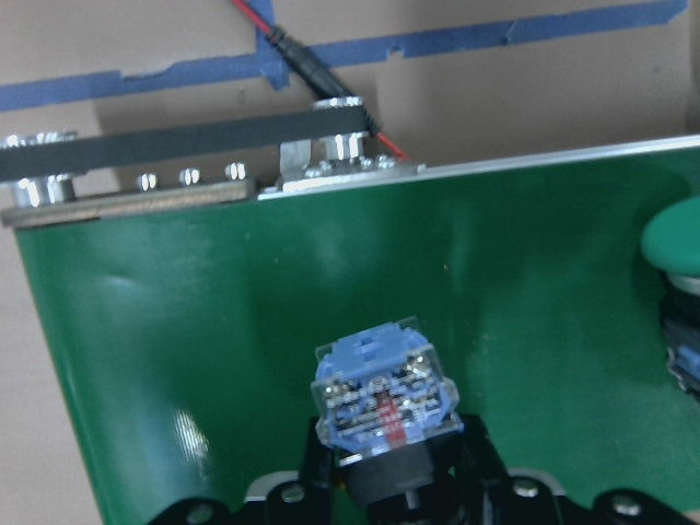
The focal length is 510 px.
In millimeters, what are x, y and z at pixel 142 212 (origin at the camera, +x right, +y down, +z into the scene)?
(-65, -16, 156)

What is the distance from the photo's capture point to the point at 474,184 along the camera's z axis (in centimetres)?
16.3

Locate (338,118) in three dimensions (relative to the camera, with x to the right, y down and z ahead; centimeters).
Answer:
(-0.5, -5.3, 18.4)

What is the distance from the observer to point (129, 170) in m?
0.221

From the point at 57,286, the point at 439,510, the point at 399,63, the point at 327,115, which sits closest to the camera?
the point at 439,510

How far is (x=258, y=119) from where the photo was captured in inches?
6.88

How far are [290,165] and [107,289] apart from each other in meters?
0.096

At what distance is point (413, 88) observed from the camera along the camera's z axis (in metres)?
0.224

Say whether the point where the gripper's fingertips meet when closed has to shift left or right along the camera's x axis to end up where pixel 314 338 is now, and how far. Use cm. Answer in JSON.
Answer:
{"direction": "left", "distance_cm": 2.5}

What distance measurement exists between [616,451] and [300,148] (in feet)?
0.585

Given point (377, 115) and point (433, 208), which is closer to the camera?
point (433, 208)

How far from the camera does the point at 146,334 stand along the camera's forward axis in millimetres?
167

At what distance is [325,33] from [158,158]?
96 millimetres

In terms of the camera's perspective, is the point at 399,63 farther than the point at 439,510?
Yes

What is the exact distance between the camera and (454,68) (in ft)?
0.732

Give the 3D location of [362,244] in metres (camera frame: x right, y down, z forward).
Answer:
(0.003, -0.007, 0.165)

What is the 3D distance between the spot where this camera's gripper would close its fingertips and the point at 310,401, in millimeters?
34

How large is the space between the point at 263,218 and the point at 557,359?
0.380 ft

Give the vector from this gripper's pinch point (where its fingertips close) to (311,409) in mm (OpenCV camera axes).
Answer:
(-27, -6, 19)

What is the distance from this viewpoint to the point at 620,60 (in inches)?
9.00

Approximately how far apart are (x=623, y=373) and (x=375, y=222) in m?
0.111

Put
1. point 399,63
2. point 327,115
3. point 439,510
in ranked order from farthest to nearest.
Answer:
point 399,63 > point 327,115 > point 439,510

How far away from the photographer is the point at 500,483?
0.381 ft

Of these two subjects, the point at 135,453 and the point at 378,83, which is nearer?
the point at 135,453

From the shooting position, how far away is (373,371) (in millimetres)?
140

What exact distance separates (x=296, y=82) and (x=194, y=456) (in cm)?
15.5

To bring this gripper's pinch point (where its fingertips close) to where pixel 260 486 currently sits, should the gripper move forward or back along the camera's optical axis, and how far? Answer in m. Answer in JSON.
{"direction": "back", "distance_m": 0.038}
